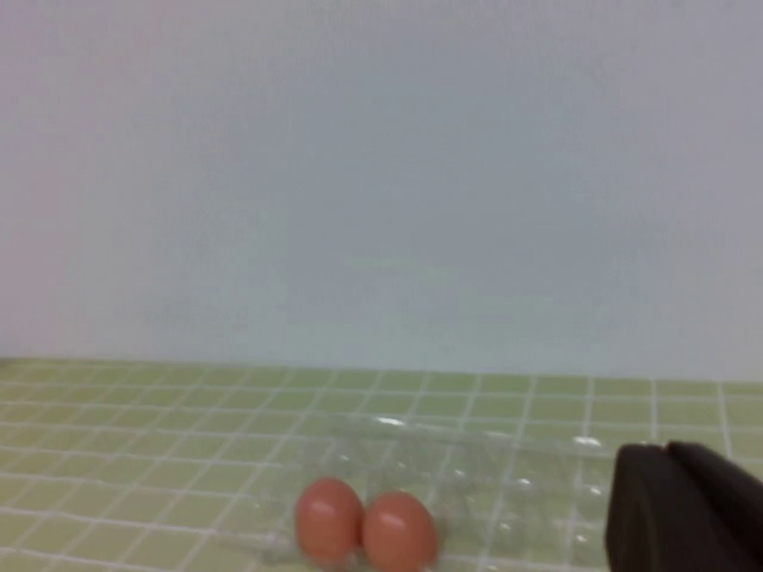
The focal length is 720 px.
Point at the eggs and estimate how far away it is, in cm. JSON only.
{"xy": [329, 521], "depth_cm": 42.2}
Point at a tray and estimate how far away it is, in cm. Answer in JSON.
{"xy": [526, 471], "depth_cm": 50.5}
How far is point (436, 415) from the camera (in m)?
0.59
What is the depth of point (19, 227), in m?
0.75
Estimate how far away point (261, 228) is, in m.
0.66
